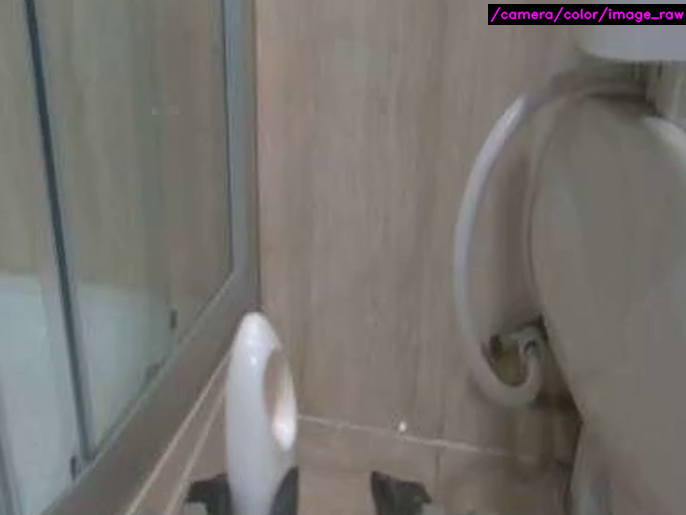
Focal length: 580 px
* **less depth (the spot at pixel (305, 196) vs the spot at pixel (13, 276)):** the spot at pixel (13, 276)
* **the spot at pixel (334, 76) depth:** 0.65 meters
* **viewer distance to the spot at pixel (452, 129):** 0.65 meters
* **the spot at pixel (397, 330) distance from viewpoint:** 0.74 meters
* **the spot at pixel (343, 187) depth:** 0.66 meters
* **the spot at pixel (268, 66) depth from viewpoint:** 0.66 meters
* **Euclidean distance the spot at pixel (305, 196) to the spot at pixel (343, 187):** 0.04 meters
